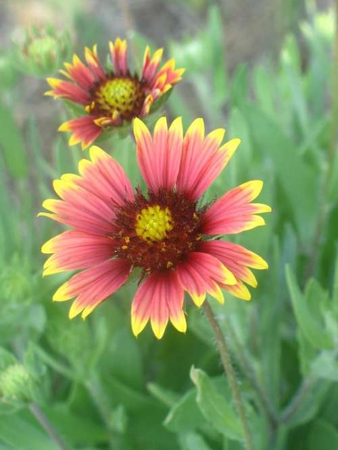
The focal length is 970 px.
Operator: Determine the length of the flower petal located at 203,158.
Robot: roughly 2.0 cm
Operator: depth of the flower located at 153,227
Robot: roughly 27.5 cm
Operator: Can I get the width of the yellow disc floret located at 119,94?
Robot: roughly 1.4 cm
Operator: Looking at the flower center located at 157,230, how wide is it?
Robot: roughly 2.4 cm
